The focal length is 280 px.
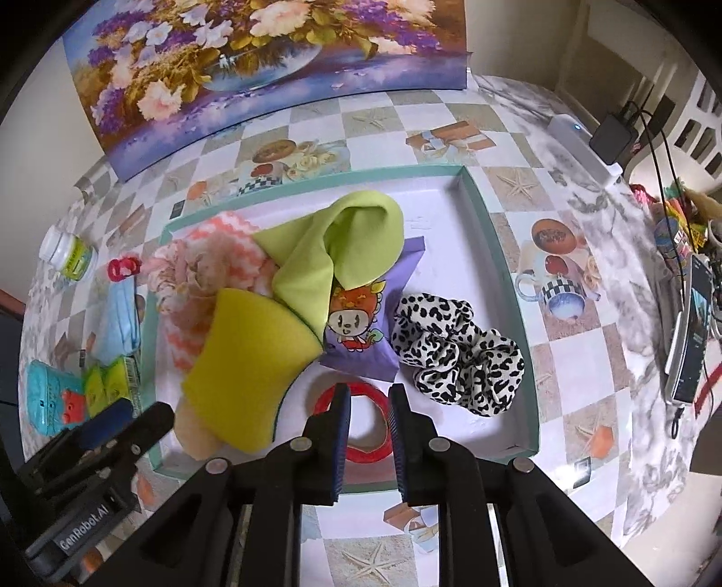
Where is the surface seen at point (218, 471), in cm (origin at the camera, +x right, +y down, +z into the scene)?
(-4.2, 4.4, 6.2)

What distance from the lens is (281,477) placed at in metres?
0.063

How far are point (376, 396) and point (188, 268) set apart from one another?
158 mm

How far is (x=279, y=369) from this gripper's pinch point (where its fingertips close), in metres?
0.056

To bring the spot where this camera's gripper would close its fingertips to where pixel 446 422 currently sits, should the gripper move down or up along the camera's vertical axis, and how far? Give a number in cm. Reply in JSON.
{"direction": "down", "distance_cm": 3.5}

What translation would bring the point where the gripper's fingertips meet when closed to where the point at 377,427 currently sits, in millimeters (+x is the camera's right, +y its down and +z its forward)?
(7, 38, 49)

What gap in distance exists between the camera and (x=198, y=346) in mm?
186

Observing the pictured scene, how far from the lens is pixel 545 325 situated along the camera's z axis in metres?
0.189

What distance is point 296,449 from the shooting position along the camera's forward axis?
0.245 ft

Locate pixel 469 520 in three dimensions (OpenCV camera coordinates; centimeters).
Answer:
(2.4, 4.6, 4.7)

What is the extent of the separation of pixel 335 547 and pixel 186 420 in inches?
5.91

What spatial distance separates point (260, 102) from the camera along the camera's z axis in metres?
0.275

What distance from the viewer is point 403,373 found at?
0.611 feet

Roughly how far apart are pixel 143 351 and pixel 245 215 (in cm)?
15.4

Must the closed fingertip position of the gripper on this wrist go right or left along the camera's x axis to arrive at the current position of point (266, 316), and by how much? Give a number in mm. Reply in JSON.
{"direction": "left", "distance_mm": 59}

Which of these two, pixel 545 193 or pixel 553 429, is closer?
pixel 553 429

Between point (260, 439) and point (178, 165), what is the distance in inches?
15.15

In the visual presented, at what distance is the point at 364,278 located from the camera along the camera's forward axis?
0.535 ft

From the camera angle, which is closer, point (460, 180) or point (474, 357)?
point (474, 357)

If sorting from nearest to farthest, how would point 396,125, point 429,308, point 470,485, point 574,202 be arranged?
1. point 470,485
2. point 429,308
3. point 574,202
4. point 396,125

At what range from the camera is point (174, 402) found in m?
0.193

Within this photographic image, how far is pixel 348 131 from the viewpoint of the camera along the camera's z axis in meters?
0.261

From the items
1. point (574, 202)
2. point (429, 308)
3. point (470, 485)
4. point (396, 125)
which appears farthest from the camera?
point (396, 125)

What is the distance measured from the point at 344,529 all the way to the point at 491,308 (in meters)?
0.199

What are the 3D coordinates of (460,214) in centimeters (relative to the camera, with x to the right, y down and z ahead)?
(8.2, -8.9, 21.8)

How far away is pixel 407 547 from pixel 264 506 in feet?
0.554

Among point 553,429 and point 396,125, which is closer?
point 553,429
